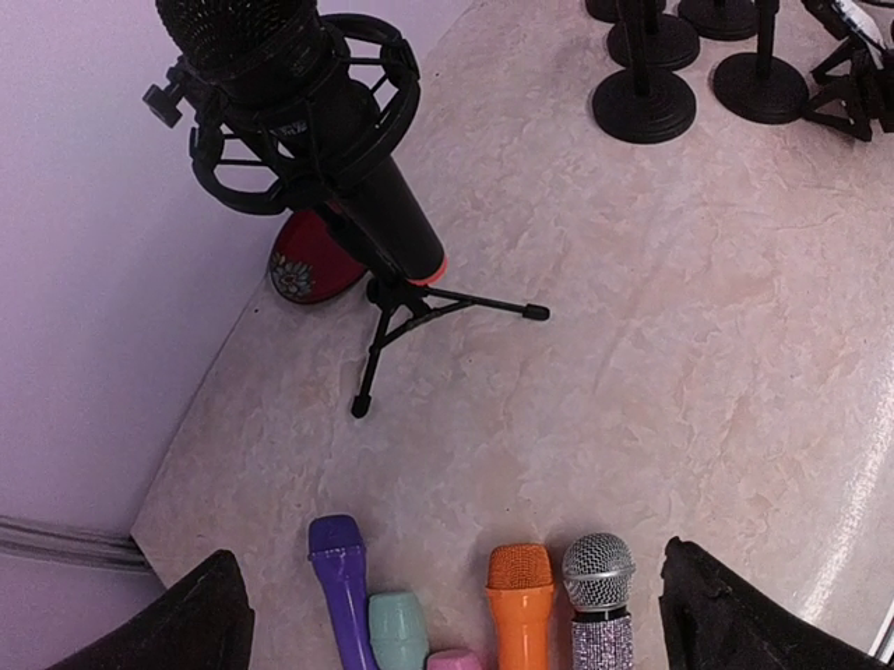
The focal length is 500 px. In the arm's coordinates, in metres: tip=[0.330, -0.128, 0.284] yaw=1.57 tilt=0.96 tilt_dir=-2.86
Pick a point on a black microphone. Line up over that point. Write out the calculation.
Black microphone: pixel (274, 59)
Going straight down, the gripper lands at: (589, 557)
Error right in the image ≈ -0.039 m
Error up in the image ≈ 0.141 m
Image right, in the arm's axes = (cos(yaw), sin(yaw)) = (cos(1.57), sin(1.57)) = (0.001, 1.000)
Image up, in the arm's axes = (-sin(yaw), cos(yaw)) = (-1.000, 0.001)
Move = error right × image right + error up × image up = -0.039 × (0.001, 1.000) + 0.141 × (-1.000, 0.001) = (-0.141, -0.039) m
Target = tip + move = (0.330, -0.128) + (-0.141, -0.039) = (0.189, -0.167) m
Length of the move = √((-0.141)² + (-0.039)²) = 0.146 m
Already lined up (within 0.02 m)? 0.146 ≥ 0.02, so no
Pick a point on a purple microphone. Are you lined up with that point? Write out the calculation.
Purple microphone: pixel (337, 547)
Going straight down, the gripper lands at: (589, 557)
Error right in the image ≈ -0.190 m
Error up in the image ≈ 0.012 m
Image right, in the arm's axes = (cos(yaw), sin(yaw)) = (cos(1.57), sin(1.57)) = (0.001, 1.000)
Image up, in the arm's axes = (-sin(yaw), cos(yaw)) = (-1.000, 0.001)
Move = error right × image right + error up × image up = -0.190 × (0.001, 1.000) + 0.012 × (-1.000, 0.001) = (-0.012, -0.190) m
Target = tip + move = (0.330, -0.128) + (-0.012, -0.190) = (0.318, -0.318) m
Length of the move = √((-0.012)² + (-0.190)²) = 0.190 m
Lined up (within 0.02 m)? 0.190 ≥ 0.02, so no
